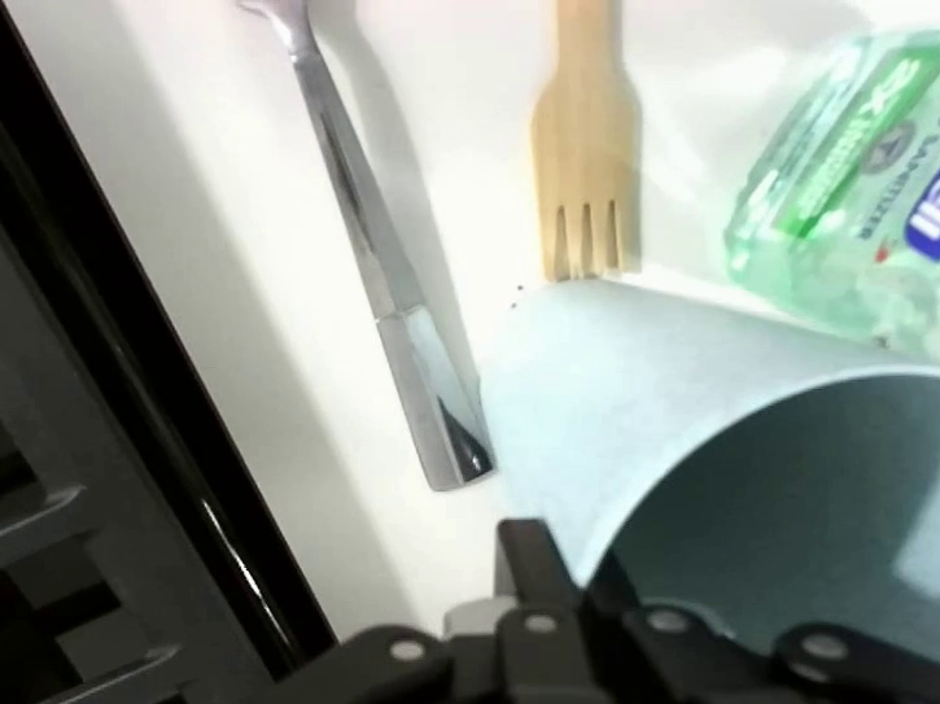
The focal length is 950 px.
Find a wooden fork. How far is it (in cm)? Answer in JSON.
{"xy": [589, 154], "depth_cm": 24.4}
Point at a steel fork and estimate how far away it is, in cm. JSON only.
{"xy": [362, 221], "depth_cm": 24.0}
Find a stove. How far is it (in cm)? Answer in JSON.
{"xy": [114, 310], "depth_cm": 24.6}
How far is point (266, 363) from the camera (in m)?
0.257
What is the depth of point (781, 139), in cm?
24.8
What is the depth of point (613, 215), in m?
0.252
